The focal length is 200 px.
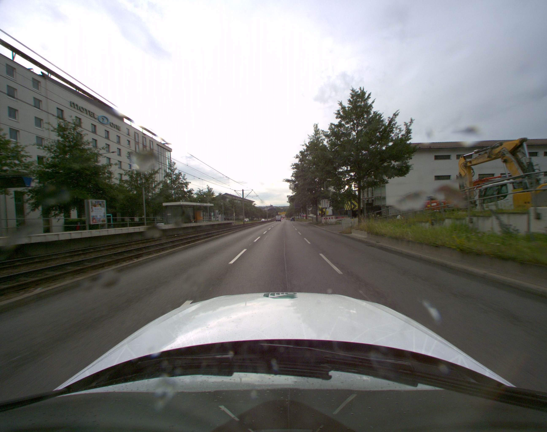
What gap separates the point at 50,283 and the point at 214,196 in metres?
65.7

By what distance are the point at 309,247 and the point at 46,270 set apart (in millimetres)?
9867

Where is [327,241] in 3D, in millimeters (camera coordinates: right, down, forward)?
(2946, 1553, 12092)

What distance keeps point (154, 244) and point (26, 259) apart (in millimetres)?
5640

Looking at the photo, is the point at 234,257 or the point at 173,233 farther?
the point at 173,233

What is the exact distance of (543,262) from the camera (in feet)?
13.9

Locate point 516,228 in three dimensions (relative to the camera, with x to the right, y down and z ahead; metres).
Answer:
(6.66, 0.38, 5.70)

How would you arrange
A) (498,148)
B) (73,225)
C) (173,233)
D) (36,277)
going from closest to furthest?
1. (36,277)
2. (498,148)
3. (173,233)
4. (73,225)

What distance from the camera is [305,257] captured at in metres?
7.50

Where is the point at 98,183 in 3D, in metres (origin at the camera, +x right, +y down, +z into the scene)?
(-22.21, -3.85, 25.41)

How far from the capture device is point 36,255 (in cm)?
1078

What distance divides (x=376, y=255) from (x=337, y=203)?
86.2ft

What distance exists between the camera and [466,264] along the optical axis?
18.1ft

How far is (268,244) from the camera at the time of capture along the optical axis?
1110cm

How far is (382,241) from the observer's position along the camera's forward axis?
10.5 metres

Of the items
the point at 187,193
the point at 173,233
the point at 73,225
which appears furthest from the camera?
the point at 187,193

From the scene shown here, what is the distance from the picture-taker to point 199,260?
704cm

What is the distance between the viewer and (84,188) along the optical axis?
2461 cm

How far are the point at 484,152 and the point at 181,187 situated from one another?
49485 millimetres

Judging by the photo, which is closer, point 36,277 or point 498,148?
point 36,277

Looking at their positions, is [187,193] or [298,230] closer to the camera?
[298,230]

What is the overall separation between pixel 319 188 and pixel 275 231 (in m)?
17.4

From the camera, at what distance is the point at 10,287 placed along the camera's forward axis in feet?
16.6
